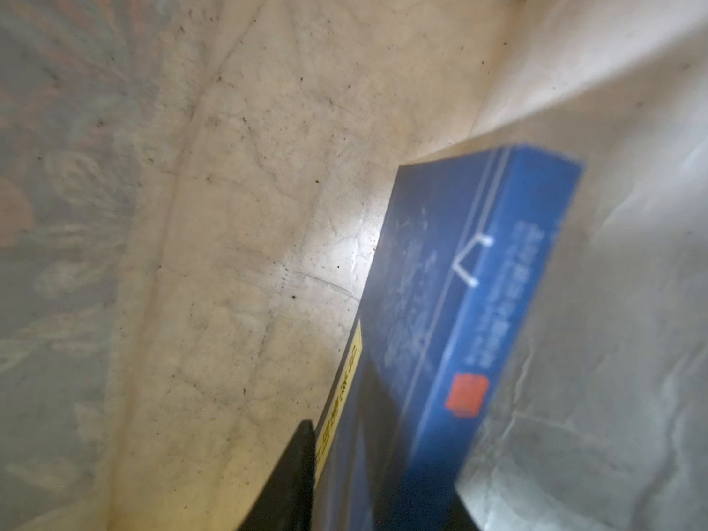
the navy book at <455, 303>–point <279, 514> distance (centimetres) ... 5.2
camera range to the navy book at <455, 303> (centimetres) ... 5.3
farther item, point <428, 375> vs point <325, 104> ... point <325, 104>
